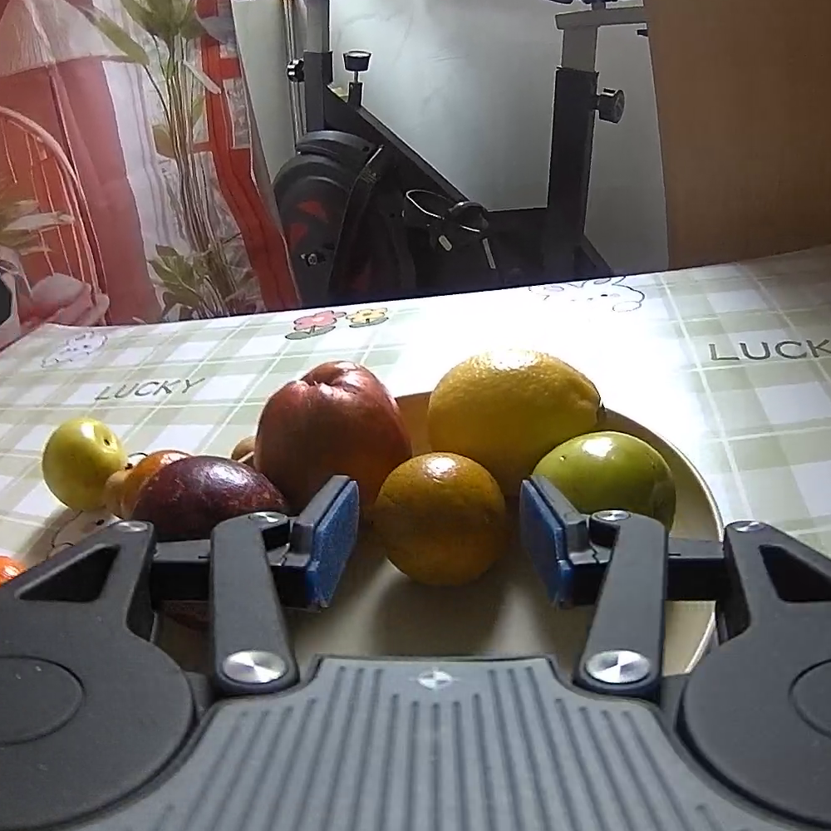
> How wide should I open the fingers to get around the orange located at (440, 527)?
Close to 4.2 cm.
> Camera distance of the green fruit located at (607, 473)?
I'd estimate 17.5 cm.
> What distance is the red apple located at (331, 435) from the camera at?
21.2 cm.
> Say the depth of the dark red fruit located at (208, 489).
About 17.8 cm from the camera.
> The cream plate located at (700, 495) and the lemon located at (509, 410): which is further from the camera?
The more distant is the lemon.
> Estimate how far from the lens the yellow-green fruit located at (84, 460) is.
Approximately 26.3 cm.
